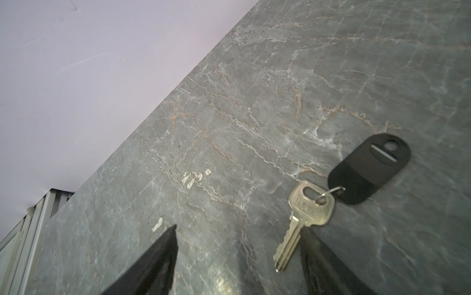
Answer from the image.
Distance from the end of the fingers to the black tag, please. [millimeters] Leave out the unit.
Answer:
86
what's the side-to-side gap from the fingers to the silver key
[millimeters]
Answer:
47 right
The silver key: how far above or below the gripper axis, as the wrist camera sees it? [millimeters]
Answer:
6 up
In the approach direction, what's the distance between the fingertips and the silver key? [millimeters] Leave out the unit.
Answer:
14
